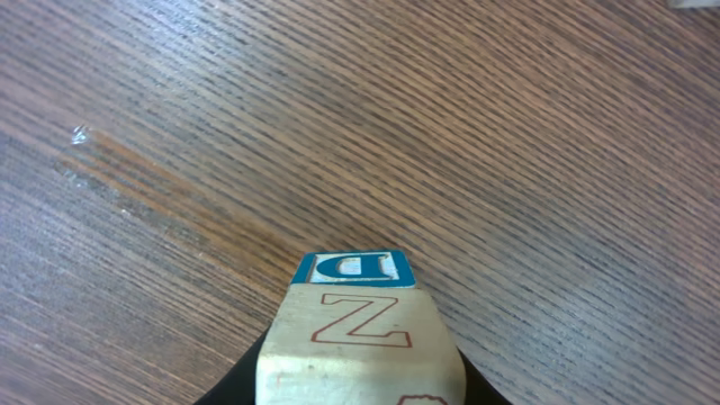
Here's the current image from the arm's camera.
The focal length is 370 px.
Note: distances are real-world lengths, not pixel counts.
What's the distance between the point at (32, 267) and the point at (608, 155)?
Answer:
About 17.9cm
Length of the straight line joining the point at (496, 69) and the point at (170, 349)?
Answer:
About 13.2cm
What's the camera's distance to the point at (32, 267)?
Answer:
About 11.3cm
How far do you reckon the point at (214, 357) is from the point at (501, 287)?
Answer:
About 9.4cm
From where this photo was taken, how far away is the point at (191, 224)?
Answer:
About 11.1cm
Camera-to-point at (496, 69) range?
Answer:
About 10.3cm
